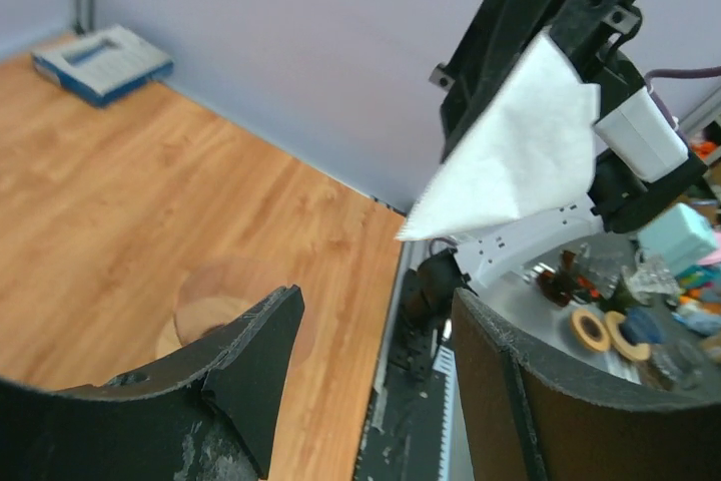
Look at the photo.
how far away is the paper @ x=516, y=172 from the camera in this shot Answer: 20 cm
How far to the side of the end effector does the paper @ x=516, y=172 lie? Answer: right: 7 cm
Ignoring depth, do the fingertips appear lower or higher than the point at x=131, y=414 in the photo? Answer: higher
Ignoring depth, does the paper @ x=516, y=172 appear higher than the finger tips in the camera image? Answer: yes
